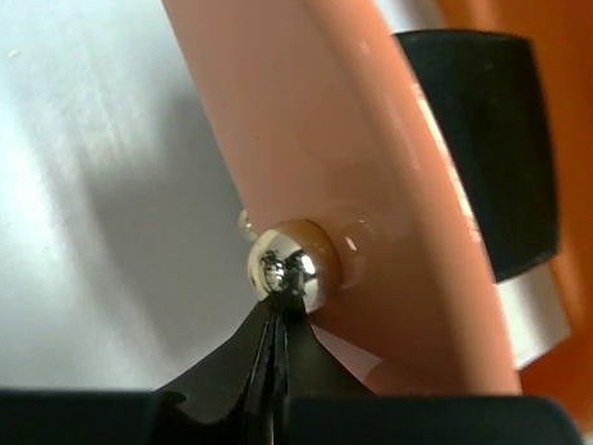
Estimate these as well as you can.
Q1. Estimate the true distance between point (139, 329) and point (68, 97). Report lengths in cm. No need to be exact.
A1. 14 cm

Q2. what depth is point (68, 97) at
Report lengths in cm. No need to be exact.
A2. 29 cm

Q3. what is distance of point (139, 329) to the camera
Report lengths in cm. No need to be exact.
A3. 30 cm

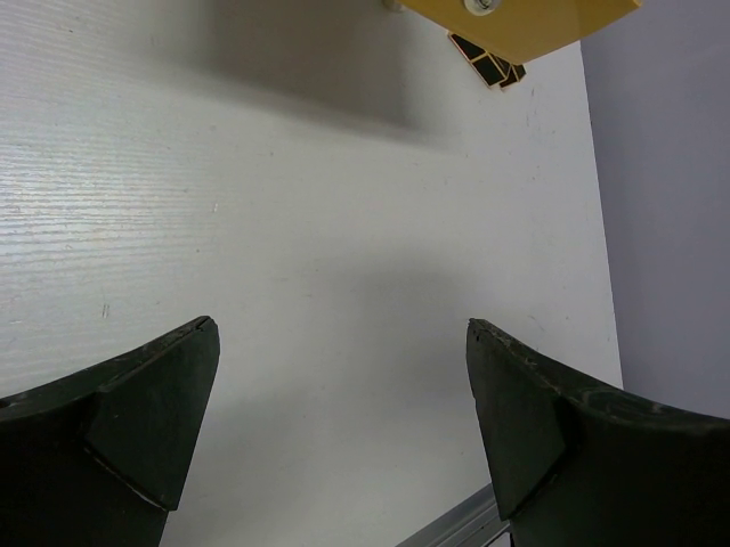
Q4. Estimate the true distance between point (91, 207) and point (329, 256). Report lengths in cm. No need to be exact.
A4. 15 cm

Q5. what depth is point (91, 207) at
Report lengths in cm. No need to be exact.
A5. 22 cm

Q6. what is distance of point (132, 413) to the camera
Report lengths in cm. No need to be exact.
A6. 9 cm

